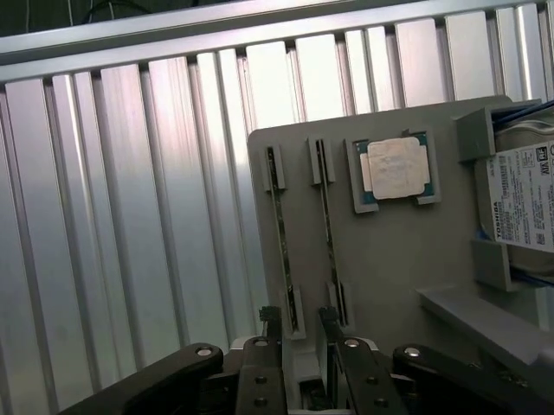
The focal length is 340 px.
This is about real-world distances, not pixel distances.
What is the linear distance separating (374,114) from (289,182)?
0.277 ft

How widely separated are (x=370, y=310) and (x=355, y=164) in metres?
0.114

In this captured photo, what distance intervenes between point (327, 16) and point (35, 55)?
9.48 inches

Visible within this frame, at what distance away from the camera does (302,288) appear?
265 mm

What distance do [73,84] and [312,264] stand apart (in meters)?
0.245

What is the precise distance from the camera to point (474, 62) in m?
0.267

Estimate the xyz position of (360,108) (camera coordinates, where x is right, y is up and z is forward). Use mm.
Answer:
(67, 82, 270)

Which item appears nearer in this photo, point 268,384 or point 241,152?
point 268,384

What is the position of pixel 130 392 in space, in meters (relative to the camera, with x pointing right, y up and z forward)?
(-0.034, -0.042, 0.079)

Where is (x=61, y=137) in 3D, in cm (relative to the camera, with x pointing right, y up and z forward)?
(-17.7, 6.2, 27.8)

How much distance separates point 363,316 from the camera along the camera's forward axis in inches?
10.44

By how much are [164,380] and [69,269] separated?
242 mm

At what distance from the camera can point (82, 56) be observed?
275mm

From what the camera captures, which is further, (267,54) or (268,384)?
(267,54)

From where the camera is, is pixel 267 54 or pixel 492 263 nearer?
pixel 492 263

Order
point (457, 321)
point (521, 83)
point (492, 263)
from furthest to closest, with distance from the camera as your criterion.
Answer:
point (521, 83), point (492, 263), point (457, 321)

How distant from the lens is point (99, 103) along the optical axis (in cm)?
27.9

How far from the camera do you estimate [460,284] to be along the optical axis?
0.865 feet

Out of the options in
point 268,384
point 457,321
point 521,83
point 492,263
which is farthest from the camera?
point 521,83

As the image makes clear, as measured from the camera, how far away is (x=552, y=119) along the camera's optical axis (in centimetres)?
18.0

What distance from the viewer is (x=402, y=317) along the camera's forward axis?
0.869ft

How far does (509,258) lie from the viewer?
22.7 centimetres

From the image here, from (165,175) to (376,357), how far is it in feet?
0.733
